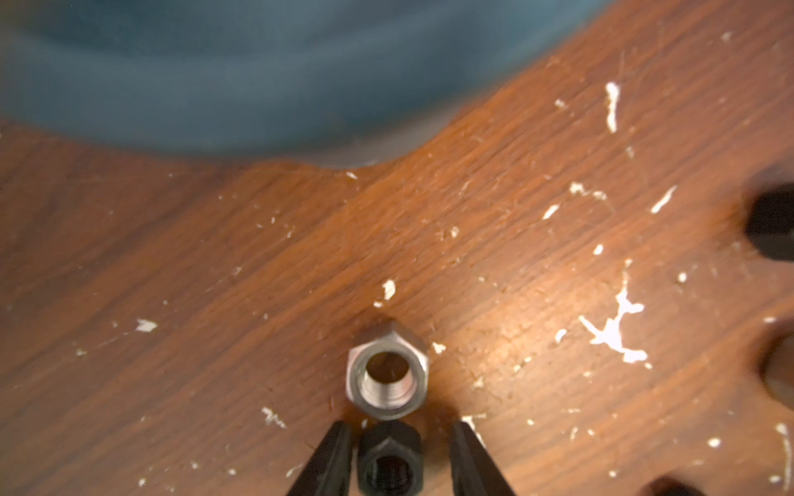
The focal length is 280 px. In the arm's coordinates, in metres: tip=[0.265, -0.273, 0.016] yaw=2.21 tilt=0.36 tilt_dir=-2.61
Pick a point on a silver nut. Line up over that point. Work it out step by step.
Silver nut: at (387, 376)
Spot straight below the gripper: (398, 428)
Gap right in the picture: about -0.004 m
Gap up in the picture: about 0.018 m
Picture right, in the arm's axes = (cos(yaw), sin(yaw)) = (cos(2.21), sin(2.21)) = (-0.597, 0.803)
Picture up, in the arm's axes = (-sin(yaw), cos(yaw)) = (-0.803, -0.597)
Move = gap right * picture right + gap up * picture up = -0.004 * (-0.597, 0.803) + 0.018 * (-0.803, -0.597) = (-0.012, -0.014) m
Target = tip + move = (0.265, -0.273) + (-0.012, -0.014) = (0.253, -0.287) m
Length of the move = sqrt((-0.012)^2 + (-0.014)^2) = 0.018 m
Lined up before moving (within 0.02 m)? 0.018 < 0.02, so yes
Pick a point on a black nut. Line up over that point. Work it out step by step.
Black nut: at (389, 460)
Spot straight below the gripper: (398, 428)
Gap right in the picture: about -0.003 m
Gap up in the picture: about -0.008 m
Picture right, in the arm's axes = (cos(yaw), sin(yaw)) = (cos(2.21), sin(2.21)) = (-0.597, 0.803)
Picture up, in the arm's axes = (-sin(yaw), cos(yaw)) = (-0.803, -0.597)
Move = gap right * picture right + gap up * picture up = -0.003 * (-0.597, 0.803) + (-0.008) * (-0.803, -0.597) = (0.008, 0.002) m
Target = tip + move = (0.265, -0.273) + (0.008, 0.002) = (0.273, -0.271) m
Length of the move = sqrt(0.008^2 + 0.002^2) = 0.008 m
Lined up before moving (within 0.02 m)? 0.008 < 0.02, so yes
